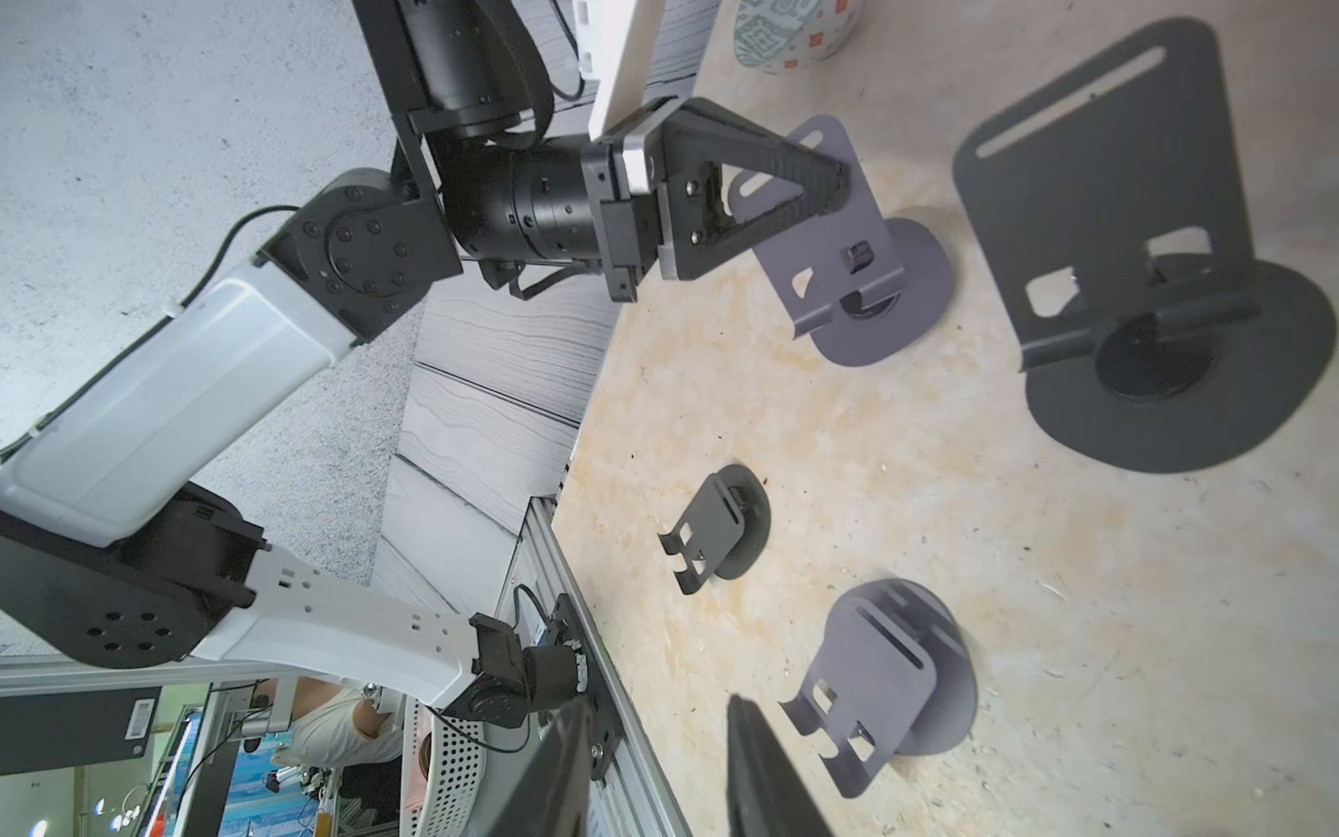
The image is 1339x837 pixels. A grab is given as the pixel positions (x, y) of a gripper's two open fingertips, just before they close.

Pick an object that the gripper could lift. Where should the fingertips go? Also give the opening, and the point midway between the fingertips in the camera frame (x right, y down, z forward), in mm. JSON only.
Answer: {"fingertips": [[821, 631], [938, 754]], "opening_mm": 80, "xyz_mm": [119, 125, 262]}

